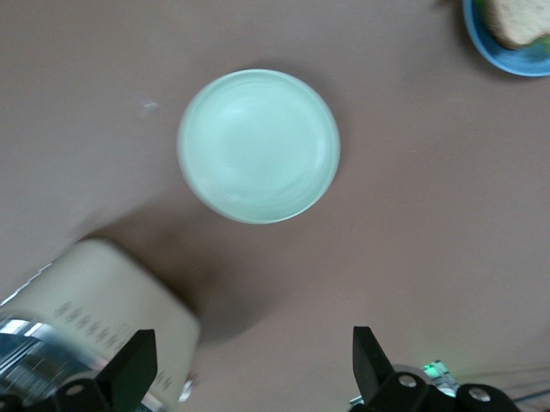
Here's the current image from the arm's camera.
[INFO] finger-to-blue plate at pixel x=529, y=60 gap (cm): 44.5
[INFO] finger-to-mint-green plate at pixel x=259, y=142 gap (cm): 31.0
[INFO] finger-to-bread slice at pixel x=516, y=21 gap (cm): 42.5
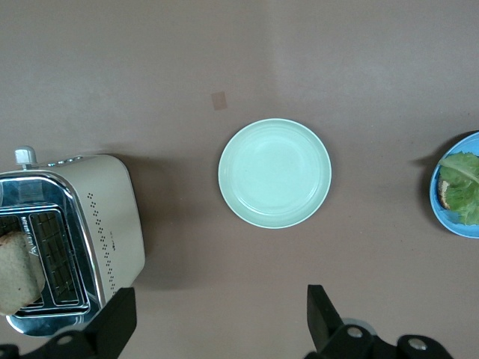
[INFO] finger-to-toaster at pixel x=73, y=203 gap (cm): 29.9
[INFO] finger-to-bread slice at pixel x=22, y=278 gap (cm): 38.0
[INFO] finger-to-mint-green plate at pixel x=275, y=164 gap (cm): 37.8
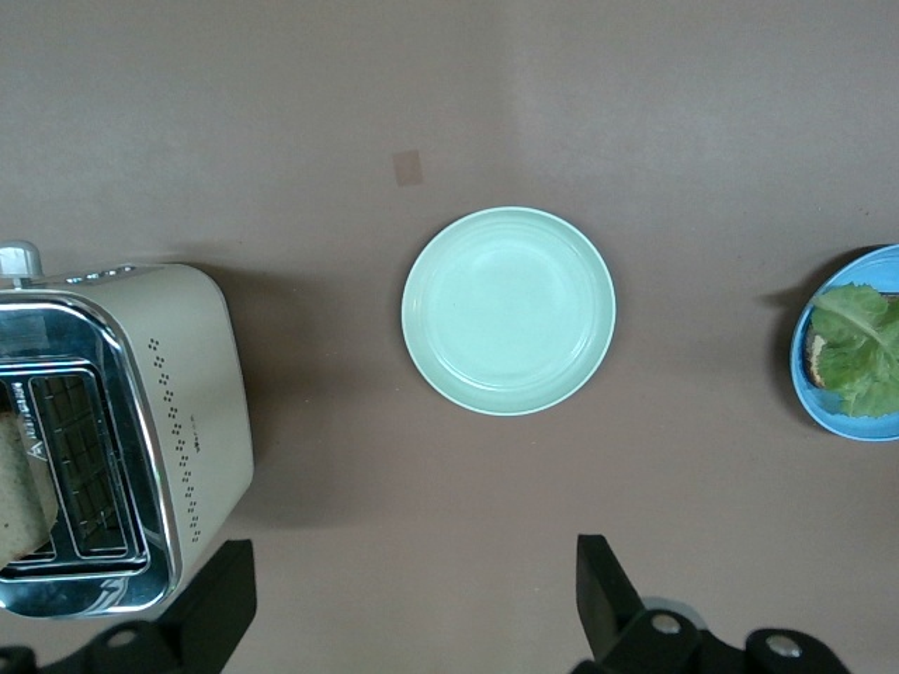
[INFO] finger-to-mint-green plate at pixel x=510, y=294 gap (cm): 37.5
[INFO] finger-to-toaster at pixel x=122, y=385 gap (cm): 28.8
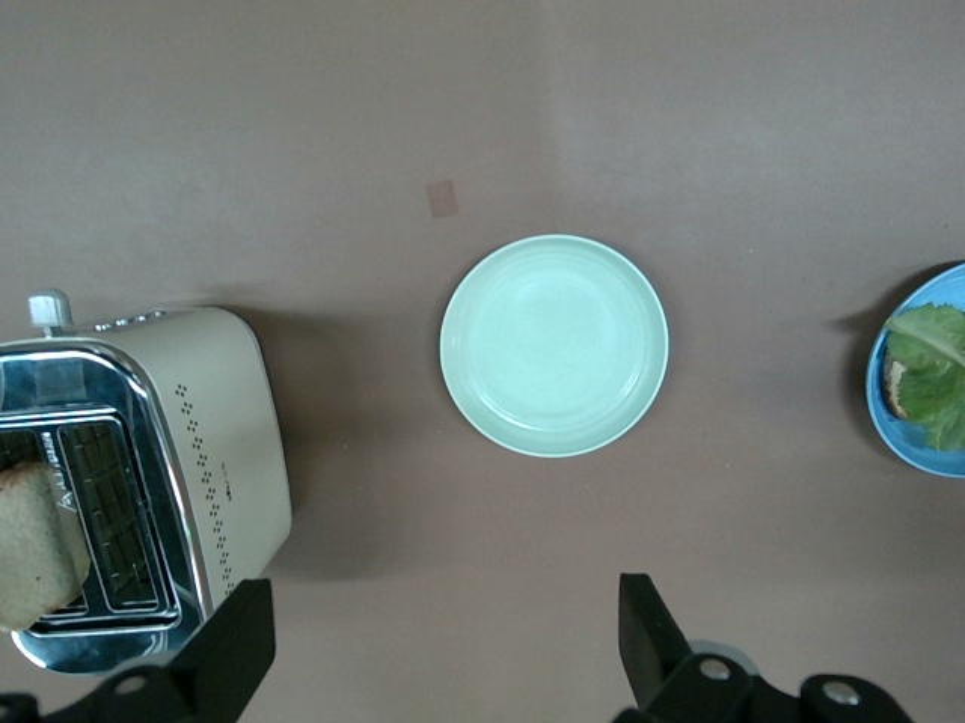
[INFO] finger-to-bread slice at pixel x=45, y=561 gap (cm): 37.8
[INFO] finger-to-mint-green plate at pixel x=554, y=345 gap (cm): 37.8
